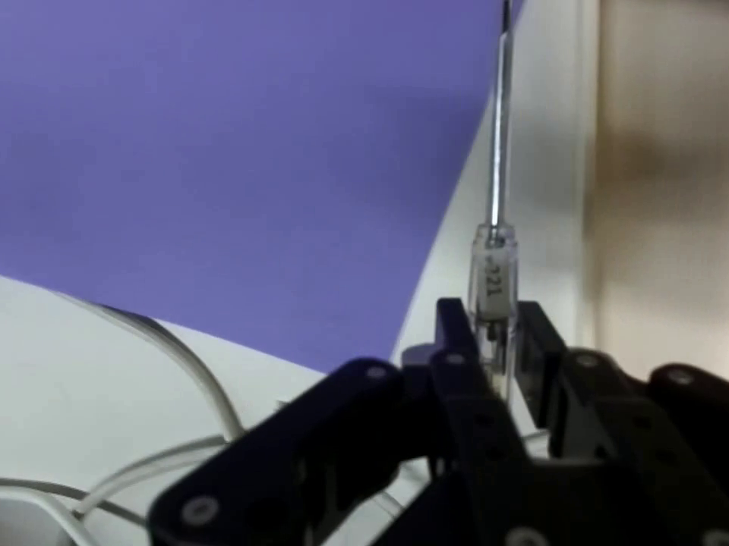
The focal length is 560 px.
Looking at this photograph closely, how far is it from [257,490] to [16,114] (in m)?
0.30

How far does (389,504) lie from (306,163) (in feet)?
0.71

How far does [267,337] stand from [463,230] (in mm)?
131

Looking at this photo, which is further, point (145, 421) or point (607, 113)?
point (145, 421)

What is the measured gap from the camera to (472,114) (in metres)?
0.28

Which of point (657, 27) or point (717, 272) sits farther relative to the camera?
point (717, 272)

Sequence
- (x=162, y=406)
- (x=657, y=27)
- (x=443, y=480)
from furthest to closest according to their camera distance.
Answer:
(x=162, y=406), (x=657, y=27), (x=443, y=480)

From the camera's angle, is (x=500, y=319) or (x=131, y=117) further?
(x=131, y=117)

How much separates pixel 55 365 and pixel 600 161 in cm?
33.9

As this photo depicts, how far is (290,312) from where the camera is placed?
12.86 inches

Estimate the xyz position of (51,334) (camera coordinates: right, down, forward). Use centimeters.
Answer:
(-18.9, 3.7, 34.6)

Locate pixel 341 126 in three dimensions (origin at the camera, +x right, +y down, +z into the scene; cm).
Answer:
(-1.2, -7.7, 29.2)

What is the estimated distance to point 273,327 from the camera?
13.00 inches

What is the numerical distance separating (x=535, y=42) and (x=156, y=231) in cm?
22.5

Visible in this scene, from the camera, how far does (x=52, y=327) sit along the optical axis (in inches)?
13.57

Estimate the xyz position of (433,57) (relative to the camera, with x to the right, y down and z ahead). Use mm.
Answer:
(35, -108, 278)

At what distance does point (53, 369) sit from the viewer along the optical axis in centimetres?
35.3

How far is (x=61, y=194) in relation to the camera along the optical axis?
1.041 feet

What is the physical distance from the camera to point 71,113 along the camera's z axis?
0.30 meters

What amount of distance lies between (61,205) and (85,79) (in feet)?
0.23

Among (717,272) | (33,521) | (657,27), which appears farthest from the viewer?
(33,521)

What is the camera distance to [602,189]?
0.29 m

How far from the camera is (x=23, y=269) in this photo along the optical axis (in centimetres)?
33.2
